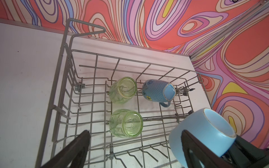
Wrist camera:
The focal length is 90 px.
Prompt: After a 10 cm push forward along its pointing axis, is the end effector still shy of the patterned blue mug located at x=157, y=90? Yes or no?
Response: yes

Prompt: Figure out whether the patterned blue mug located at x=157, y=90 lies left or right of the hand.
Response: right

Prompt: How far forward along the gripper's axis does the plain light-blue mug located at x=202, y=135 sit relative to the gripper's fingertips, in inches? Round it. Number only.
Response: 2

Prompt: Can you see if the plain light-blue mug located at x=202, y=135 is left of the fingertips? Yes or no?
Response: no

